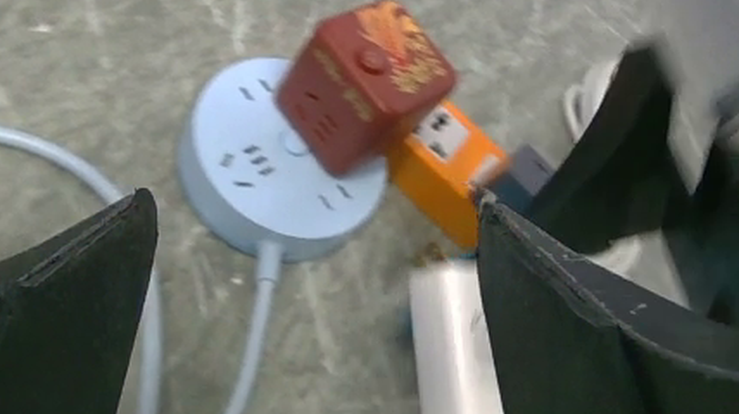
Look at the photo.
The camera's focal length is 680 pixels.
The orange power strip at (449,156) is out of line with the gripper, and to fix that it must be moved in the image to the left.
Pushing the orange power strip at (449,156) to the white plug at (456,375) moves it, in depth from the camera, closer
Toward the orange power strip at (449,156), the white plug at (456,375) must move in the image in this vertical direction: up.
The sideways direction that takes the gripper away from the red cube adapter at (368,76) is left.
